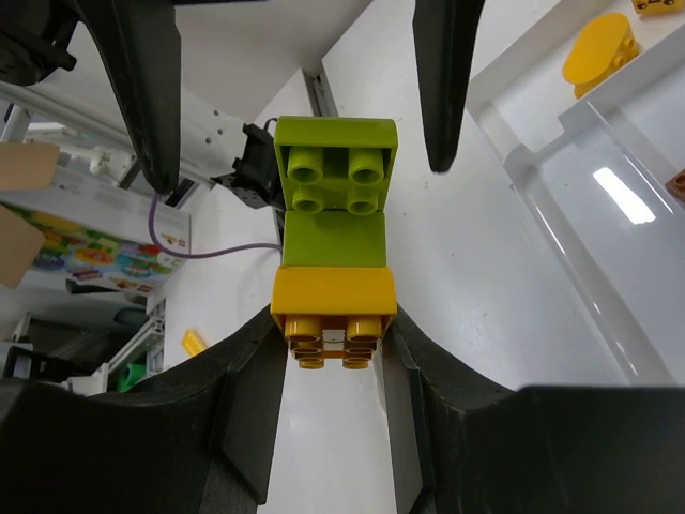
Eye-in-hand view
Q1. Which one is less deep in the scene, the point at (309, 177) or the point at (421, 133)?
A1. point at (309, 177)

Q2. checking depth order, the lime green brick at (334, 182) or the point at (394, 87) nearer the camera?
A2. lime green brick at (334, 182)

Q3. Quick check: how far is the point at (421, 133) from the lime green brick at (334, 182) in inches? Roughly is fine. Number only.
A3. 16

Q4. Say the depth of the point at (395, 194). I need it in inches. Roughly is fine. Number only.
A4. 20

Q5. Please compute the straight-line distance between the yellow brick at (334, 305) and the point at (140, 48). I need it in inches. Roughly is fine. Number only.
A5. 3

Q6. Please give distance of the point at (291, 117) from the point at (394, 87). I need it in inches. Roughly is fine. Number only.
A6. 20

